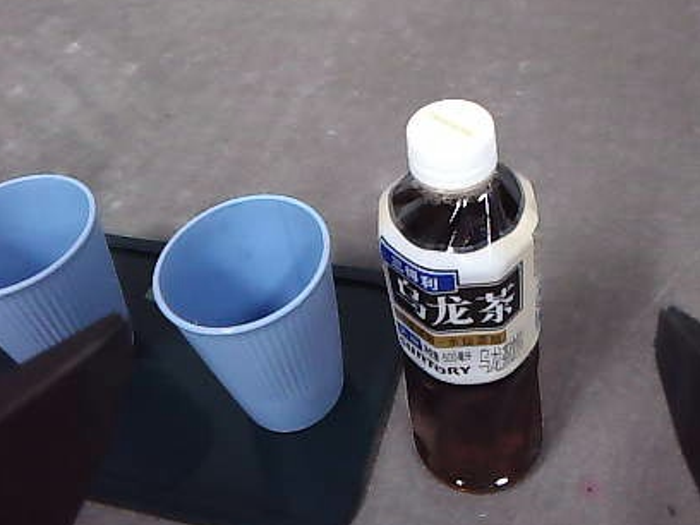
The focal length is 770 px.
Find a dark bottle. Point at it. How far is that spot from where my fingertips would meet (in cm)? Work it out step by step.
Where the fingertips would meet: at (399, 335), depth ≈ 12.3 cm
Dark bottle: at (464, 309), depth ≈ 28.1 cm
Forward = object depth - fingertip depth = 28.1 - 12.3 = 15.8 cm
Right of the fingertips ≈ 2.5 cm
Down from the fingertips ≈ 2.8 cm
Distance = √(forward² + right² + down²) = √(15.8² + 2.5² + 2.8²) = 16.2 cm
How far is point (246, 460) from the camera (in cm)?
39.9
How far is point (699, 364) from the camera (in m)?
0.105
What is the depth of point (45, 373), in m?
0.099
